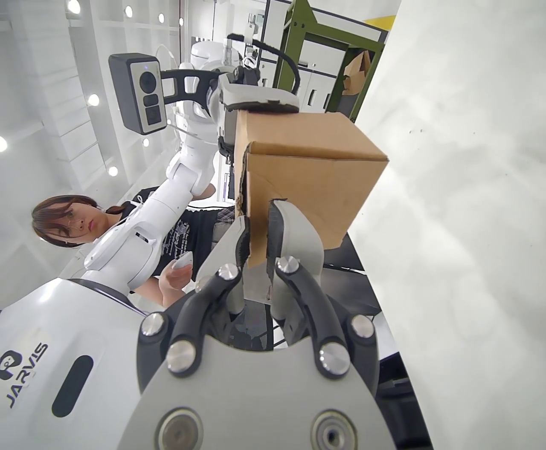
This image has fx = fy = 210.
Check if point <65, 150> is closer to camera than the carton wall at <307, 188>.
no
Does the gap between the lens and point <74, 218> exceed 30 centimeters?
yes
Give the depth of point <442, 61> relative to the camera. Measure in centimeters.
25.4 centimeters
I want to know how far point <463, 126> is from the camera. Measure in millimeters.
226 millimeters
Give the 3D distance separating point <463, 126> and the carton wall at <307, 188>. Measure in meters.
0.256 meters
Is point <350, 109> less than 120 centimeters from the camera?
yes
